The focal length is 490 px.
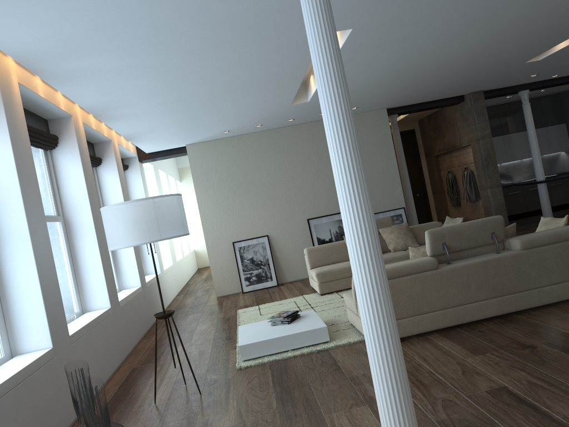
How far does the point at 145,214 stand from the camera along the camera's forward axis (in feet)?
13.1

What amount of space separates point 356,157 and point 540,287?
3096mm

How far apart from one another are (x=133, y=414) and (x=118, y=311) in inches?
90.1

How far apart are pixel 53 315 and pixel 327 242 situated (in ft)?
20.0

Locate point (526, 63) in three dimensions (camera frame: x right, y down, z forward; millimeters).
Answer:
(4017, -2486, 8179)

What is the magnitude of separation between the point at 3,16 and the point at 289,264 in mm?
7065

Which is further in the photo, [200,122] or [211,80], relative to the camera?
[200,122]

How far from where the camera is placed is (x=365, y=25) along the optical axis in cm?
474

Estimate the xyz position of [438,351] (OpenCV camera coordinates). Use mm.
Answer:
(1284, 1150, 4119)

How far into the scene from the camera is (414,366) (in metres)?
3.89

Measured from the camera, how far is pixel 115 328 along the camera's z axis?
5.87m

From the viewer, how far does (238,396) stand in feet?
13.1

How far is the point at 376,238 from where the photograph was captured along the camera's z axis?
2.56m

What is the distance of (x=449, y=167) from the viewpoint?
11842mm

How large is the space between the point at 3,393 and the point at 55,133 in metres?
3.53

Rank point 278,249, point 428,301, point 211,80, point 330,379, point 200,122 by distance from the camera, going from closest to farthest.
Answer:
point 330,379 < point 428,301 < point 211,80 < point 200,122 < point 278,249

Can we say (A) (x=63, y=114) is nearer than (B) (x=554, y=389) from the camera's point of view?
No

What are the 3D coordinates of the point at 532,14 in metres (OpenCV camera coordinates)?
(2.75, -2.21, 5.48)

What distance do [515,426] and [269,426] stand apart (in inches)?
60.2

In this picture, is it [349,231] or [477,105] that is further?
[477,105]

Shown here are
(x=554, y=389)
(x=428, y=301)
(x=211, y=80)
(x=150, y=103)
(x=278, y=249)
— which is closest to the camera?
(x=554, y=389)

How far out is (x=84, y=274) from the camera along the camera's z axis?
585cm

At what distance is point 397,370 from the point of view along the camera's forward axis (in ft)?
8.33
